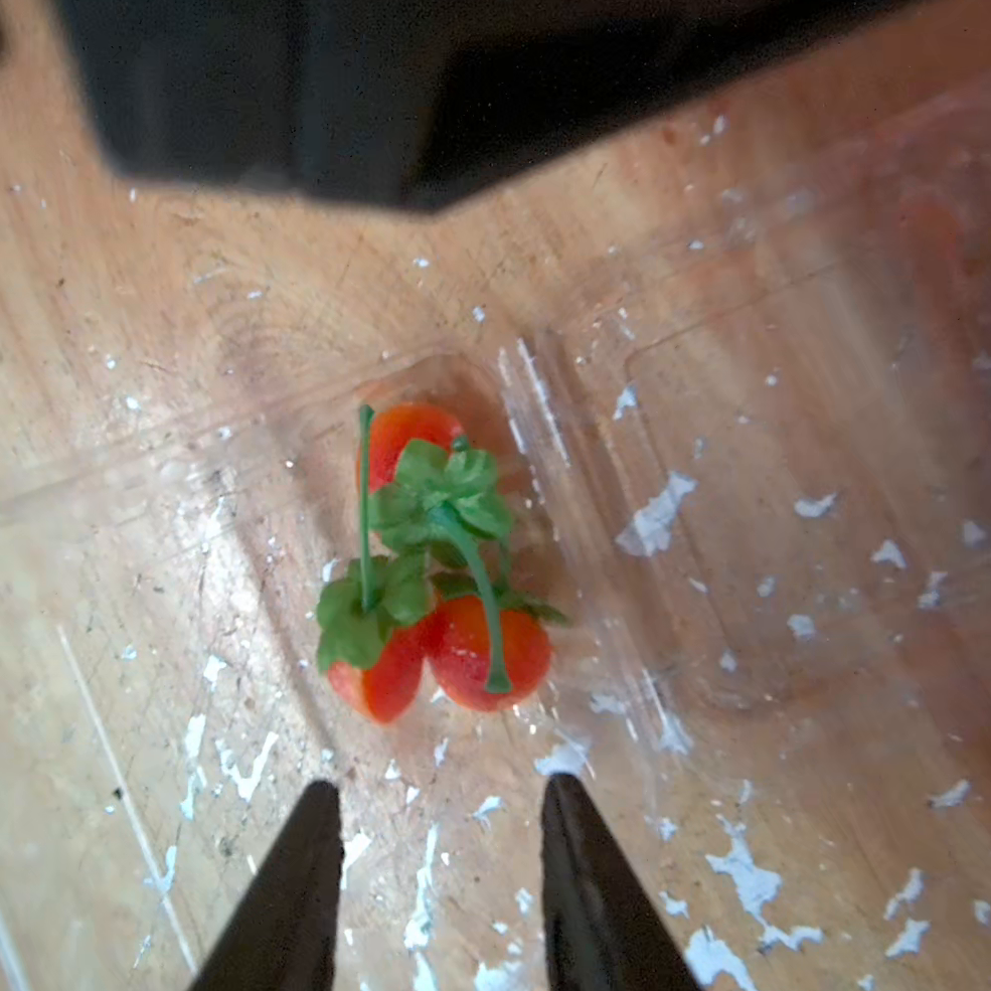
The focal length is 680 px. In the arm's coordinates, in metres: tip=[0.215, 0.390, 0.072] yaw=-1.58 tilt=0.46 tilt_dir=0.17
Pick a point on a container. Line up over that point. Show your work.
Container: at (830, 434)
Going straight down, the gripper lands at: (468, 716)
Gap right in the image ~ 0.076 m
Gap up in the image ~ 0.051 m
Image right, in the arm's axes = (cos(yaw), sin(yaw)) = (cos(-1.58), sin(-1.58)) = (-0.009, -1.000)
Image up, in the arm's axes = (-sin(yaw), cos(yaw)) = (1.000, -0.009)
Move = gap right * image right + gap up * image up = 0.076 * (-0.009, -1.000) + 0.051 * (1.000, -0.009) = (0.050, -0.076) m
Target = tip + move = (0.215, 0.390) + (0.050, -0.076) = (0.265, 0.314) m
Distance to move = sqrt(0.050**2 + (-0.076)**2) = 0.091 m
Lined up to begin with (within 0.02 m)? 0.091 >= 0.02, so no
